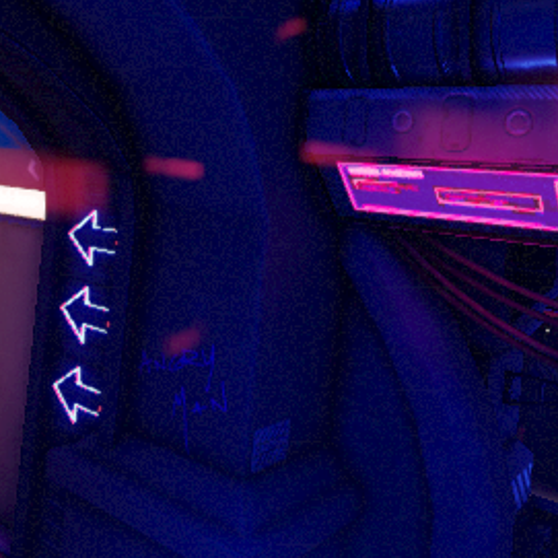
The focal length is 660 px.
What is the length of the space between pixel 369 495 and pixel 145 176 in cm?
654

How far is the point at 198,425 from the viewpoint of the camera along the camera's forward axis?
10.8 metres

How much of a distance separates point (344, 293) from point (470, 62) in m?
4.77

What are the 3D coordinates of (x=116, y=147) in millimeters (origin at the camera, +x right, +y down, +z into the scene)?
(-2668, -2178, 10409)

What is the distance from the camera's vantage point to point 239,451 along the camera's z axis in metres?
10.3

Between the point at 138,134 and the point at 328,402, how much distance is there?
5630 millimetres

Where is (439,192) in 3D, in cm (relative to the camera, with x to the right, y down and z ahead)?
(226, -128, 942)

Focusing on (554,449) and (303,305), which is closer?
(303,305)

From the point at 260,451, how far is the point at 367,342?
8.69ft

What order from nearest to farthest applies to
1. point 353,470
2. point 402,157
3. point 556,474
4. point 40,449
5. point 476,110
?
point 476,110 < point 402,157 < point 353,470 < point 40,449 < point 556,474

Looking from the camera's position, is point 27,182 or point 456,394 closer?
point 456,394

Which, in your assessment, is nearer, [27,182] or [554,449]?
[27,182]

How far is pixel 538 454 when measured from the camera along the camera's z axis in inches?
954

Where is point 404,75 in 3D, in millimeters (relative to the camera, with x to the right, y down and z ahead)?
(1869, -3080, 9582)

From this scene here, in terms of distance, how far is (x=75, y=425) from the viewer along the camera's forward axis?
12427 millimetres

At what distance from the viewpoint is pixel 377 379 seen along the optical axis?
38.4 feet

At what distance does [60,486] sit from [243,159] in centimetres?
726

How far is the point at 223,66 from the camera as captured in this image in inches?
330

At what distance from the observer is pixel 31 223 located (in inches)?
550

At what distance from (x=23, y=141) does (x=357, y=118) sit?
7.12 m

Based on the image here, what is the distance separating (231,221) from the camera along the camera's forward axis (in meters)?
10.2

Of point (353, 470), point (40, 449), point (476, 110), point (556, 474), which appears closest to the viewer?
point (476, 110)

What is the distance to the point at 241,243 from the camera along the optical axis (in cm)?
1007
